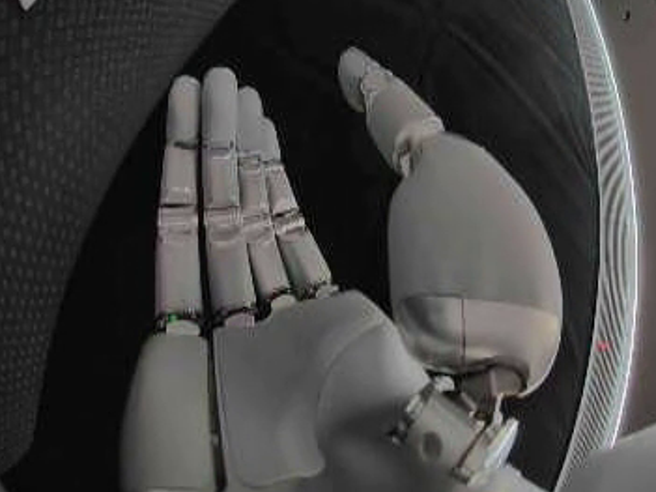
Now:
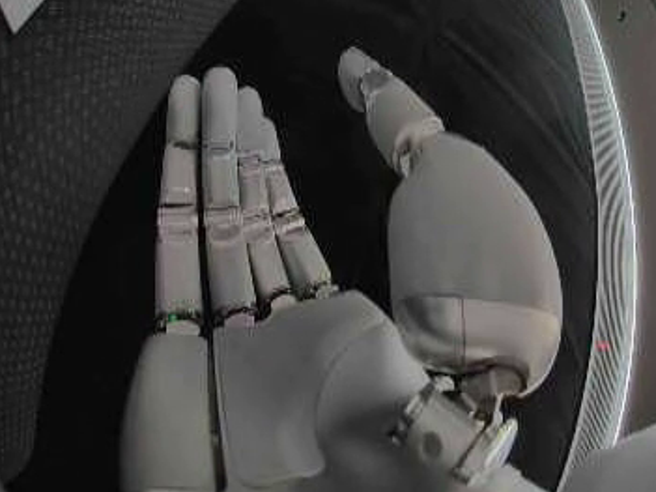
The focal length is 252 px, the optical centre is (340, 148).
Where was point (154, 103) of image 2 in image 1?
[156, 96]
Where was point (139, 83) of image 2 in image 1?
[145, 72]
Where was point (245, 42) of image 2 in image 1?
[252, 32]
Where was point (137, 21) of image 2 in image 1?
[144, 8]
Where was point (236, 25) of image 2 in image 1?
[243, 15]
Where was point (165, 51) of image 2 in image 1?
[171, 40]
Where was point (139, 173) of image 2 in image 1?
[143, 163]
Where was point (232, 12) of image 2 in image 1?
[239, 2]
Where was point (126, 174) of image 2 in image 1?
[130, 165]
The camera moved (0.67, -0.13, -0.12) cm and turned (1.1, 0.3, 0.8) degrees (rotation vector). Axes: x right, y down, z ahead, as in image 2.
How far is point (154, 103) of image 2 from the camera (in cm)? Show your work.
Match in image 1: (156, 96)
Lens distortion: too large to triangulate
Estimated depth ≈ 22.6 cm
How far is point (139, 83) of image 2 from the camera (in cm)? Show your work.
Match in image 1: (145, 72)
Lens distortion: too large to triangulate
Estimated depth ≈ 18.9 cm
